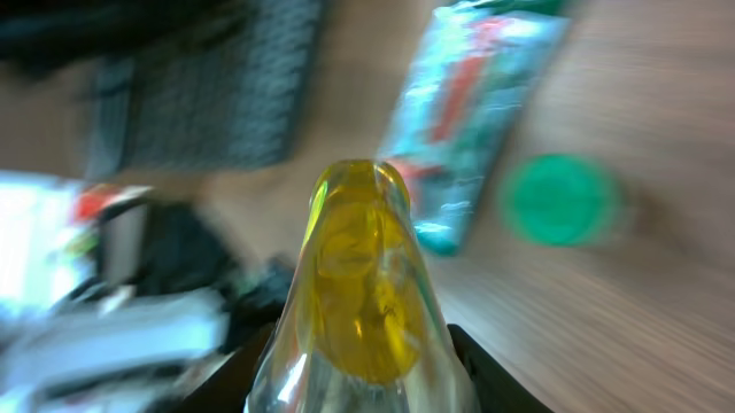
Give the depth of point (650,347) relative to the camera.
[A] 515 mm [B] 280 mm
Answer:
[B] 280 mm
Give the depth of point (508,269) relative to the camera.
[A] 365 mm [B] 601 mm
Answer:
[A] 365 mm
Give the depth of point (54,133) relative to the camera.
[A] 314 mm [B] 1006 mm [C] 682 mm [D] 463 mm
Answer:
[C] 682 mm
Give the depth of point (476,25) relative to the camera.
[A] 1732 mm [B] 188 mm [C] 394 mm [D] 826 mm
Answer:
[C] 394 mm
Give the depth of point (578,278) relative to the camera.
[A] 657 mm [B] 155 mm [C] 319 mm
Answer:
[C] 319 mm
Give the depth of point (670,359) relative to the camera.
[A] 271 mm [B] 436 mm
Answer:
[A] 271 mm
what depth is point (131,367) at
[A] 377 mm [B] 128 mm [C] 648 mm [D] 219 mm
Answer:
[A] 377 mm
